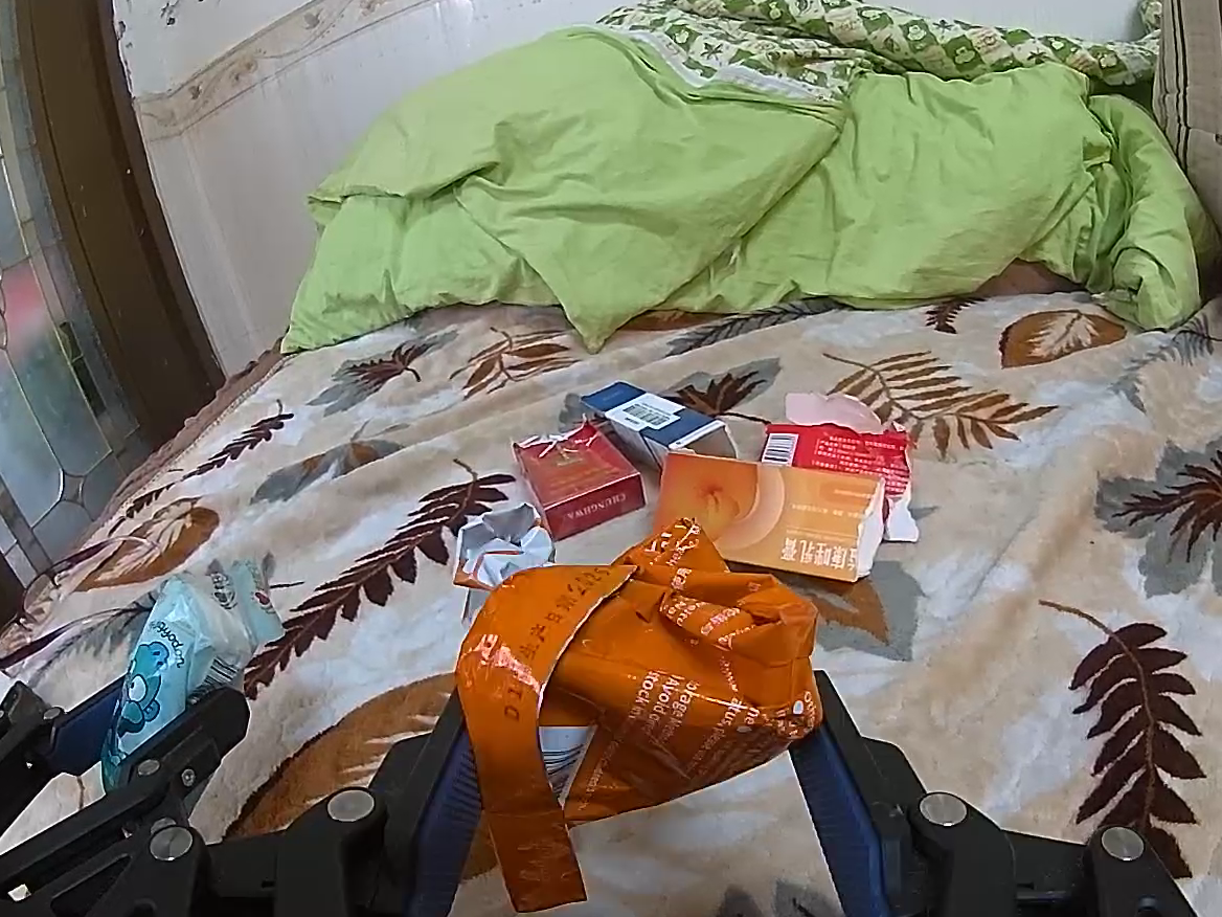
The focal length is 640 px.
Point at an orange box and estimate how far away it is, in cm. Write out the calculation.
Position in the image: (818, 522)
Edges: (657, 502), (881, 532)
Apparent size = √((881 - 657)² + (532 - 502)²) = 226 px
Physical size ≈ 10.4 cm
Distance from the camera = focal length × physical size / apparent size = 640 × 10.4 / 226 = 29.5 cm
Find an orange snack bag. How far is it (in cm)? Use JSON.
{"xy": [643, 678], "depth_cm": 9.9}
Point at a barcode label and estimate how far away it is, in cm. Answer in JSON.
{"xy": [643, 415], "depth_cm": 37.3}
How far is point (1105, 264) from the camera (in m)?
0.50
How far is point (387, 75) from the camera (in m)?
0.79
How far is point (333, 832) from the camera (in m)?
0.07
